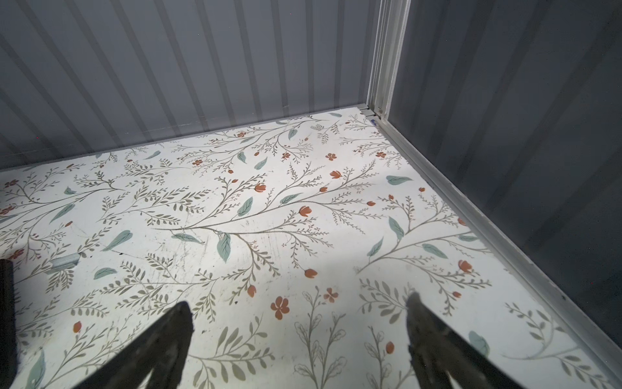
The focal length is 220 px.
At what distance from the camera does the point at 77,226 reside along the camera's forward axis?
0.28m

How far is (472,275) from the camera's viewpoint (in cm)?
19.8

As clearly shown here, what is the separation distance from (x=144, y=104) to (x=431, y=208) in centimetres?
49.1

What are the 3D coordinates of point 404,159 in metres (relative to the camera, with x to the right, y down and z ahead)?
(0.152, -0.040, 0.316)

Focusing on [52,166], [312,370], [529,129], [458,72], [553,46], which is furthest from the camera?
[52,166]

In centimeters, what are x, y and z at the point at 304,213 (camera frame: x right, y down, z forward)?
(0.6, 2.7, 26.3)

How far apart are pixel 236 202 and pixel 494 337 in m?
0.27

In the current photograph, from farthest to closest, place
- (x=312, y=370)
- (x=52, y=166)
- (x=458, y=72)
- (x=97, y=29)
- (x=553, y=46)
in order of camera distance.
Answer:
1. (x=52, y=166)
2. (x=97, y=29)
3. (x=458, y=72)
4. (x=553, y=46)
5. (x=312, y=370)

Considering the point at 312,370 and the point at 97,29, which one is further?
the point at 97,29

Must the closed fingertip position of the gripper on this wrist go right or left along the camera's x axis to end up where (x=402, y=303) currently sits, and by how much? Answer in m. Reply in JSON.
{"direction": "right", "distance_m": 0.089}

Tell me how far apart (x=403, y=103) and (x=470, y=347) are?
43.1cm

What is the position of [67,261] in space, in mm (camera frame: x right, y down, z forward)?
(-258, 75, 242)

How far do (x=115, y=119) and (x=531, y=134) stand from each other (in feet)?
2.01

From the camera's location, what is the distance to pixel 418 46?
0.36 metres

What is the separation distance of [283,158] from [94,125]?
14.45 inches

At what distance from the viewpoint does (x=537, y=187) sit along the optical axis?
0.23 metres

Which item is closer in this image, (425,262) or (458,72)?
(425,262)

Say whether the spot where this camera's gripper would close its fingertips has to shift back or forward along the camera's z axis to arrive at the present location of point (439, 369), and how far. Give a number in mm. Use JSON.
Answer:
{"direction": "back", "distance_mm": 17}

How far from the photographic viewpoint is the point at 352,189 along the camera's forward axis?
284 millimetres

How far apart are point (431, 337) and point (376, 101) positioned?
0.47 meters

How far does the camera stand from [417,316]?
8.5 centimetres

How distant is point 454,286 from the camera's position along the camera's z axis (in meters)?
0.19

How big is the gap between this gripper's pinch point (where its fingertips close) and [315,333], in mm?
102

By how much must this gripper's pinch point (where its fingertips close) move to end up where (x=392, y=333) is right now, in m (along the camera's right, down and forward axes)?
(0.075, 0.056, 0.078)

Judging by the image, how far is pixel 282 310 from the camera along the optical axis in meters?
0.19

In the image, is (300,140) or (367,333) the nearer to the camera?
(367,333)

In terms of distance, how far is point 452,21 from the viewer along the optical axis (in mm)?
288
